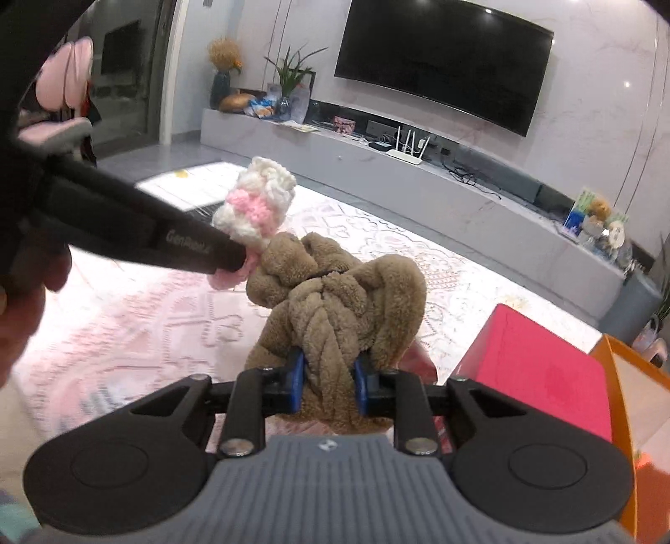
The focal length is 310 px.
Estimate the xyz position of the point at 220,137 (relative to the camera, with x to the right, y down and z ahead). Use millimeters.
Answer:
(-818, -1079, 2049)

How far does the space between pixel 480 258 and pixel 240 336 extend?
1505 millimetres

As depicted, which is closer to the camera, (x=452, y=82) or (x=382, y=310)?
(x=382, y=310)

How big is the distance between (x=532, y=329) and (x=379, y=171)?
1.58 meters

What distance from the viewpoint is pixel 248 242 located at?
7.21 inches

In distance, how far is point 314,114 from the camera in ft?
6.33

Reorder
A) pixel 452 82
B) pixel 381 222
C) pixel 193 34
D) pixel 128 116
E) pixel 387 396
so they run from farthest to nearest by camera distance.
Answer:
pixel 128 116 > pixel 193 34 > pixel 452 82 > pixel 381 222 > pixel 387 396

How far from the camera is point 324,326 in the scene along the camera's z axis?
0.410 feet

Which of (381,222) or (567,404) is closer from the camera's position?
(567,404)

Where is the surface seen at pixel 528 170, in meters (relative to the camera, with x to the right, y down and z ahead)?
(1.101, -0.633, 1.425)

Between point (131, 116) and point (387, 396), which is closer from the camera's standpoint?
point (387, 396)

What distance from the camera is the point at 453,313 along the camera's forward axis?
0.38 m

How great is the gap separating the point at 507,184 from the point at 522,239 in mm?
388

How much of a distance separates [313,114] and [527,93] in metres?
1.38

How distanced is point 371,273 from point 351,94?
1985 mm

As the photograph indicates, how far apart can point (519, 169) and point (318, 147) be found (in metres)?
1.18

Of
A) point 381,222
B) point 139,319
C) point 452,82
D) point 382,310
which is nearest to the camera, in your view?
point 382,310

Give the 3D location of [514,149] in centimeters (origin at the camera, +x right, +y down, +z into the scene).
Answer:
(101.2, -74.1, 141.4)

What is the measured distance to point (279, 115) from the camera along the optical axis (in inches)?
73.01

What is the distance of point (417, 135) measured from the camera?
5.385ft

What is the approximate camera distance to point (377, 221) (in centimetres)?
56.7

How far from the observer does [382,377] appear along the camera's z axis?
9.6cm

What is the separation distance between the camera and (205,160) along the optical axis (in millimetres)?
1891
